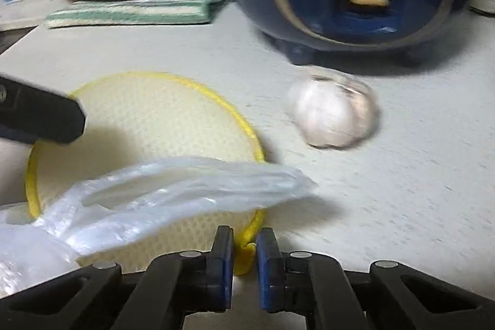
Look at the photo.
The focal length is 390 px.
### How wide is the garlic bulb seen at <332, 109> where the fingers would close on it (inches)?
2.1

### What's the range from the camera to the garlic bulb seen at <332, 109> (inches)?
8.2

